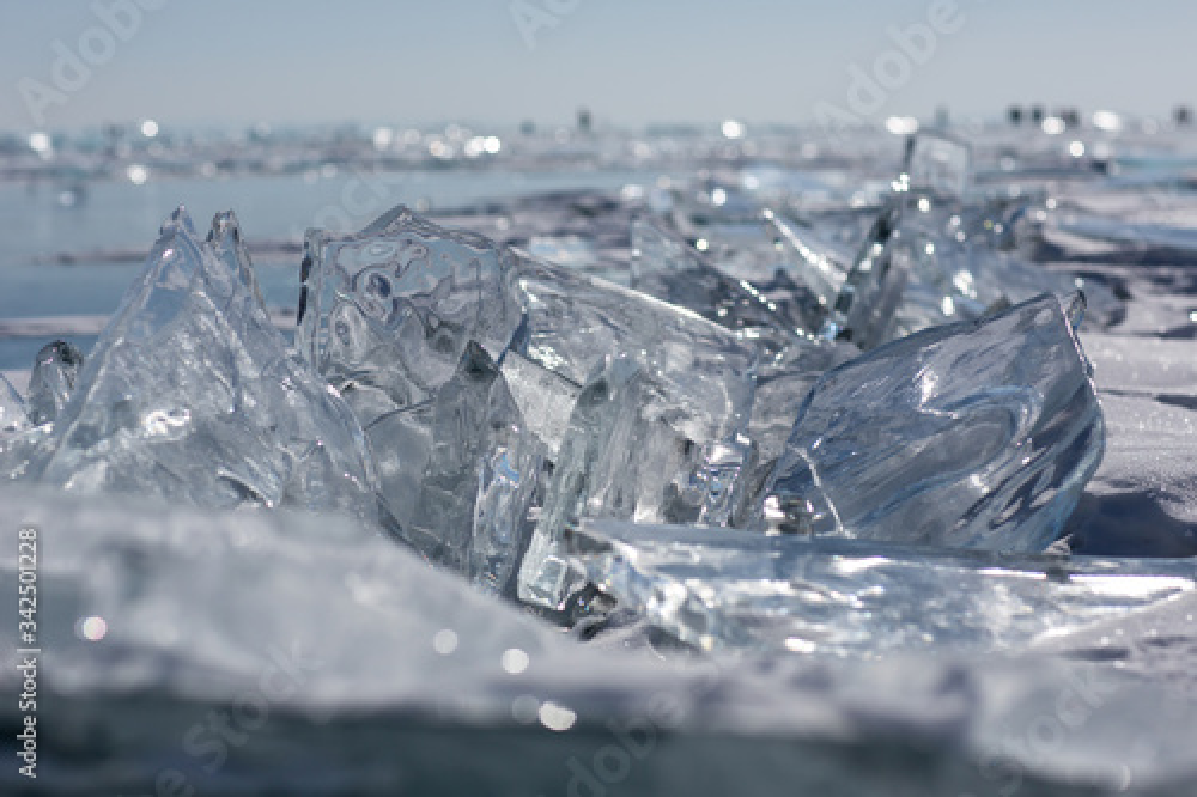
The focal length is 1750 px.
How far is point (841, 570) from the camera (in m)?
1.137
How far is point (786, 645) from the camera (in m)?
1.063
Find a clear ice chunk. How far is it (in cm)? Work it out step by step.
Location: (530, 338)
Endpoints: (300, 324), (745, 424)
Apparent size = sqrt((745 - 300)^2 + (424 - 324)^2) = 456 px
Actual size ≈ 38.0 cm
Depth = focal length * actual size / apparent size = 1750 * 38.0 / 456 = 145.8 cm
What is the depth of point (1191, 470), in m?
1.423
